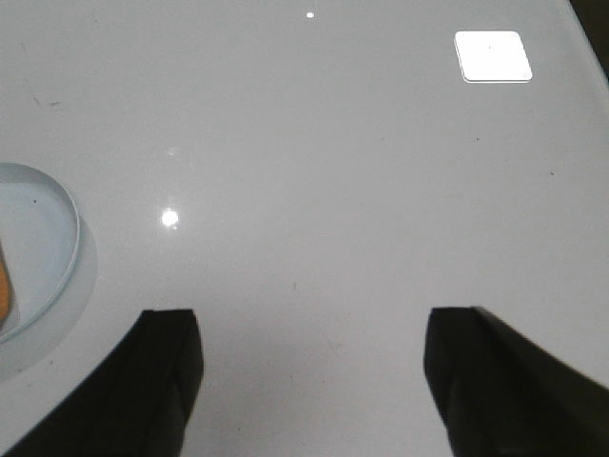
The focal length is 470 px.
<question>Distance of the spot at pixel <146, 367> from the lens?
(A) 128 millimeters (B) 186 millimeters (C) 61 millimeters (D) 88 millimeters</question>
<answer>(D)</answer>
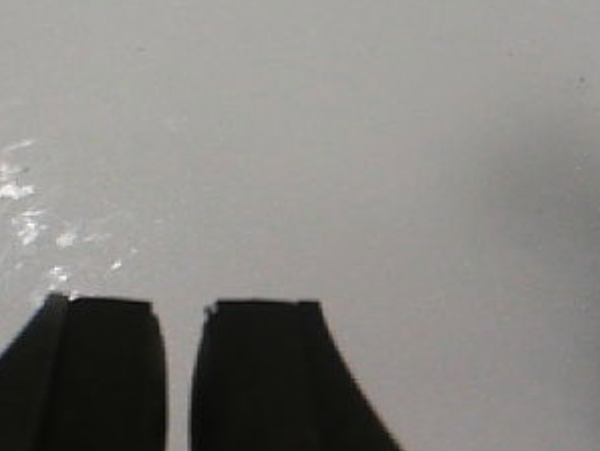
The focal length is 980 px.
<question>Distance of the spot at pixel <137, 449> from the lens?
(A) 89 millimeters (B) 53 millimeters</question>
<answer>(A)</answer>
